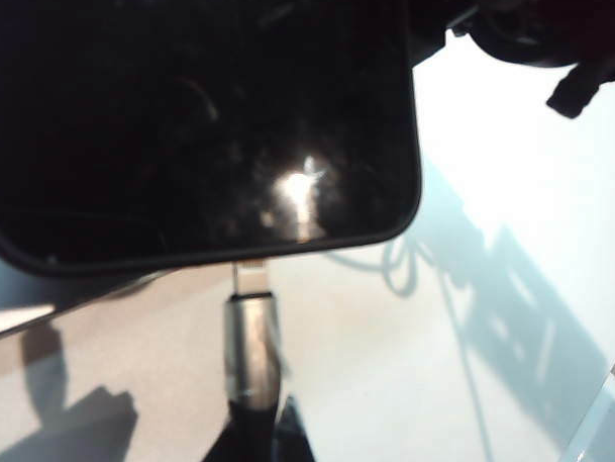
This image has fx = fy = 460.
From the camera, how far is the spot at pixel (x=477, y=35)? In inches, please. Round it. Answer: 5 in
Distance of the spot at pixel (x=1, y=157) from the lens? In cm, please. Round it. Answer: 6 cm
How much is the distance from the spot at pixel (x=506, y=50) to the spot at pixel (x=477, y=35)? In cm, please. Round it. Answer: 1 cm
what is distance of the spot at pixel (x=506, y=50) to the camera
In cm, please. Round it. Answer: 13 cm
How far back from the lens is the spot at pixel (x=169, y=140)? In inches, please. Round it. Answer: 3 in
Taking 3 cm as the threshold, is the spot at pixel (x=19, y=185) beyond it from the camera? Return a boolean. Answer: true
